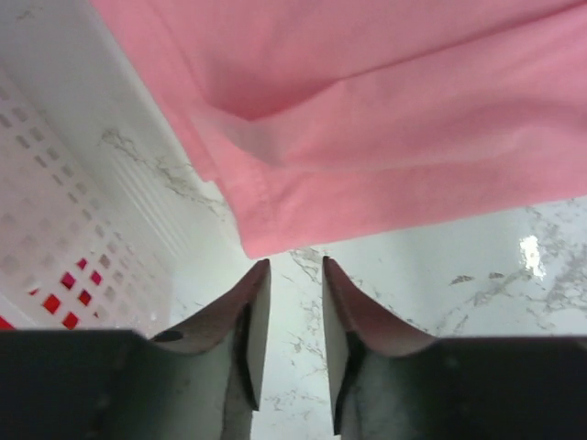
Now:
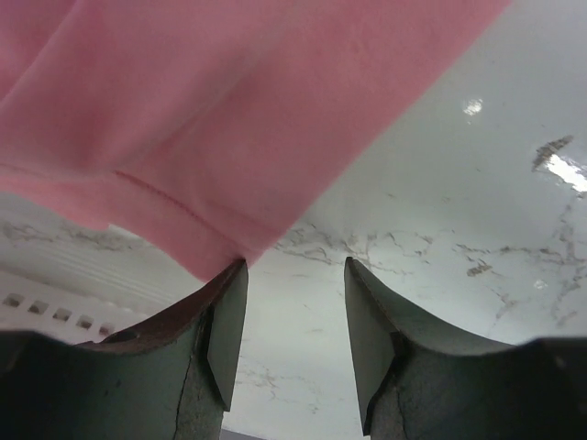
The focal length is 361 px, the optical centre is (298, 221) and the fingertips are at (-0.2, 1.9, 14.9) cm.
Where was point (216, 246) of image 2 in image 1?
[271, 234]
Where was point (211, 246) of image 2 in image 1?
[268, 232]
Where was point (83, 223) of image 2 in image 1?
[194, 170]
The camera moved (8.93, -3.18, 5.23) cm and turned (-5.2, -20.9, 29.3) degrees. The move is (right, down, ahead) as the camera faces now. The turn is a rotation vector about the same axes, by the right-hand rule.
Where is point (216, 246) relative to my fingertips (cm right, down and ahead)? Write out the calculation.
Match in image 1: (271, 234)
Lens distortion: small
Without the rotation = (271, 234) rotated by (5.2, 20.9, -29.3) degrees = (402, 180)
Parallax in x = 402 - 216 = 186 px
Pixels from centre = 402 - 298 = 104 px
Depth = (focal length * move right - pixels from centre * move ahead) / parallax = (361 * 8.93 - 104 * 5.23) / 186 = (3223.73 - 543.92) / 186 = 2679.81 / 186 = 14.4 cm
Right of the camera = (x - centre x) * depth / focal length = (216 - 298) * 14.4 / 361 = -3.3 cm
Down from the camera = (y - centre y) * depth / focal length = (246 - 221) * 14.4 / 361 = 1.0 cm
Offset = (right, down, depth) - fingertips = (-3.3, 1.0, 14.4) - (-0.2, 1.9, 14.9) = (-3.1, -0.9, -0.5) cm
Would closing now pinch that exact spot? maybe
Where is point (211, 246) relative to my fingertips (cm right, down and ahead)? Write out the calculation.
Match in image 1: (268, 232)
Lens distortion: small
Without the rotation = (268, 232) rotated by (5.2, 20.9, -29.3) degrees = (398, 180)
Parallax in x = 398 - 211 = 187 px
Pixels from centre = 398 - 298 = 100 px
Depth = (focal length * move right - pixels from centre * move ahead) / parallax = (361 * 8.93 - 100 * 5.23) / 187 = (3223.73 - 523) / 187 = 2700.73 / 187 = 14.4 cm
Right of the camera = (x - centre x) * depth / focal length = (211 - 298) * 14.4 / 361 = -3.5 cm
Down from the camera = (y - centre y) * depth / focal length = (246 - 221) * 14.4 / 361 = 1.0 cm
Offset = (right, down, depth) - fingertips = (-3.5, 1.0, 14.4) - (-0.2, 1.9, 14.9) = (-3.3, -0.9, -0.5) cm
Would closing now pinch that exact spot? maybe
